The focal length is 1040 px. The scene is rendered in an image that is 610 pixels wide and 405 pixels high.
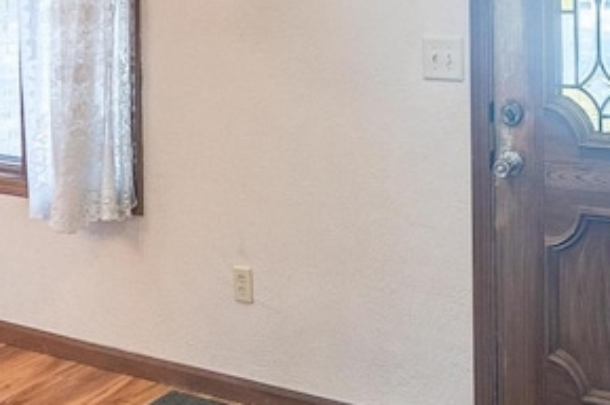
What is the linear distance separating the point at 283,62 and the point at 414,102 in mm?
445

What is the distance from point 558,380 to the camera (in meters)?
2.72

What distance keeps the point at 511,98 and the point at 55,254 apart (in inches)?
70.2

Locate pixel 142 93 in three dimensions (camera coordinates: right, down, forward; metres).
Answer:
(-0.51, -0.35, 3.33)

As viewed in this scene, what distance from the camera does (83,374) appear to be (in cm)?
358

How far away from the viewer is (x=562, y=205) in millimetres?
2618

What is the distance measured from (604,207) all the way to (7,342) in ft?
7.49

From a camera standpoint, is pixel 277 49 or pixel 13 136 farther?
pixel 13 136

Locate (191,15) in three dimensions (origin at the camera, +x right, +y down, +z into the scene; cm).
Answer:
(-35, -57, 318)

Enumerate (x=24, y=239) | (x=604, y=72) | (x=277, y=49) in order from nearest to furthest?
(x=604, y=72) → (x=277, y=49) → (x=24, y=239)

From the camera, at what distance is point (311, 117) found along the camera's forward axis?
3.00 metres

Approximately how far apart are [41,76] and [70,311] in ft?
2.72

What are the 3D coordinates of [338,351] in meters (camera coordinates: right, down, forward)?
(0.10, 0.43, 3.09)

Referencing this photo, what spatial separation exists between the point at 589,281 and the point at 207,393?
1329mm

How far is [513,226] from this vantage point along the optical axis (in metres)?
2.70

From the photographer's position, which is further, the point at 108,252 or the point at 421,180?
the point at 108,252

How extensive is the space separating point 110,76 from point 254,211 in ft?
2.01

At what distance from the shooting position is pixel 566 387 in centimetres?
271

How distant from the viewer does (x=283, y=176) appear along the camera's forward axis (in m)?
3.10

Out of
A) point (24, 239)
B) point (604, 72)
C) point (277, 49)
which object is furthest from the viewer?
point (24, 239)

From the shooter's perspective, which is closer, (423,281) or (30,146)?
(423,281)

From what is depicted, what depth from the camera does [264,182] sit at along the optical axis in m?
3.14

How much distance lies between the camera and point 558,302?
8.79 feet
